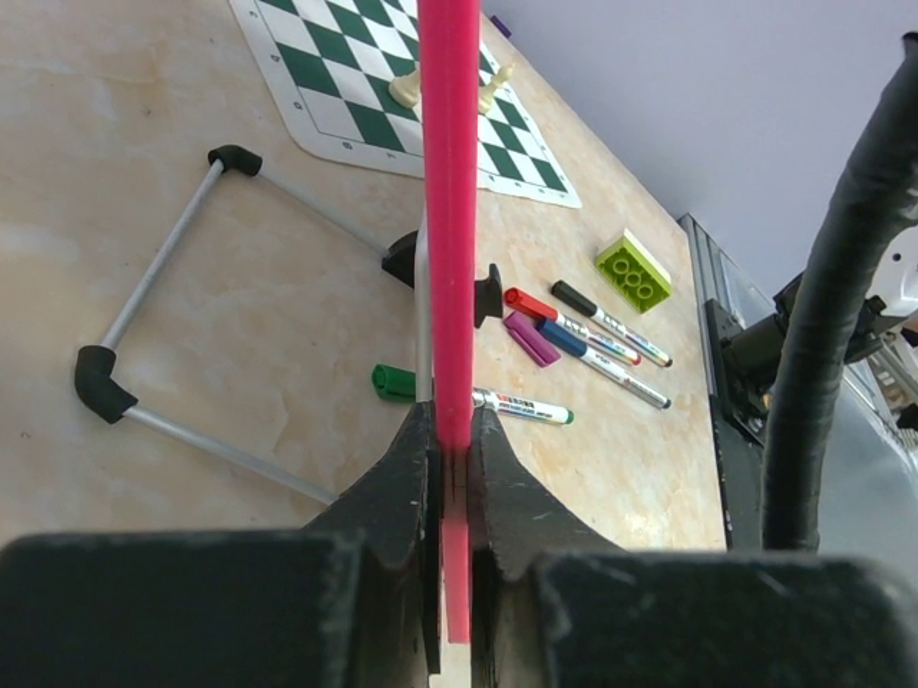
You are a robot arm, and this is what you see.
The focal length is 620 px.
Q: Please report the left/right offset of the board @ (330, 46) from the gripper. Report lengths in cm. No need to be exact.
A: left: 9 cm
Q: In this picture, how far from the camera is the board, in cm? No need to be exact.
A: about 43 cm
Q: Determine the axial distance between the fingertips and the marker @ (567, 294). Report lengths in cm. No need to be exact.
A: about 24 cm
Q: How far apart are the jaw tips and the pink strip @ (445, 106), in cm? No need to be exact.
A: about 9 cm
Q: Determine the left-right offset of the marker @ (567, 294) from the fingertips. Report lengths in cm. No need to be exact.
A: right: 8 cm
